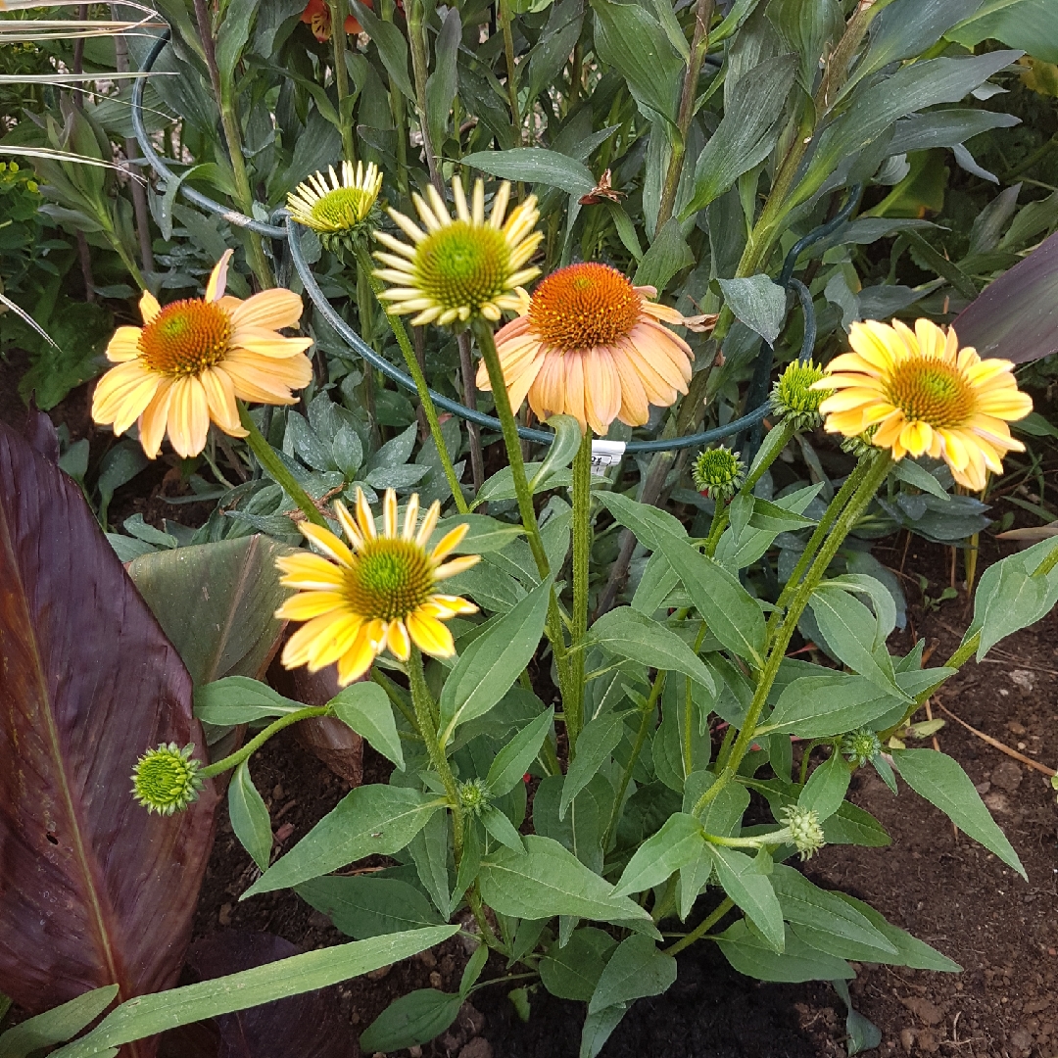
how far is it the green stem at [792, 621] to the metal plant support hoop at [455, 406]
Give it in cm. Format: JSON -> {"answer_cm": 23}
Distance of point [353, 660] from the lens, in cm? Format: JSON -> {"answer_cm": 41}
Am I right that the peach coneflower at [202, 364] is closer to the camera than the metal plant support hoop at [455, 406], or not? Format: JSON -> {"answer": true}
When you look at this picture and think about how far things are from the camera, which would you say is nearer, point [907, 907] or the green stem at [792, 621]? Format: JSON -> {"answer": "green stem at [792, 621]"}
